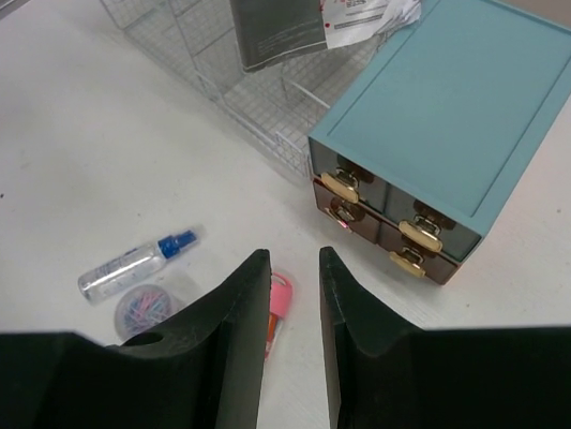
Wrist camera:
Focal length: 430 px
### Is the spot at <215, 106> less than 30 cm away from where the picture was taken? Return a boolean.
false

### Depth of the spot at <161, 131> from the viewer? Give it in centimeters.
about 56.5 cm

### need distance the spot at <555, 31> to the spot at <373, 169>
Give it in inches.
about 8.8 in

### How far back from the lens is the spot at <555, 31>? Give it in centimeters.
about 36.8 cm

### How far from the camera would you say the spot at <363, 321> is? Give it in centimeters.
about 8.3 cm

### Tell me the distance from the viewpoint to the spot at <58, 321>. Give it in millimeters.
about 475 mm

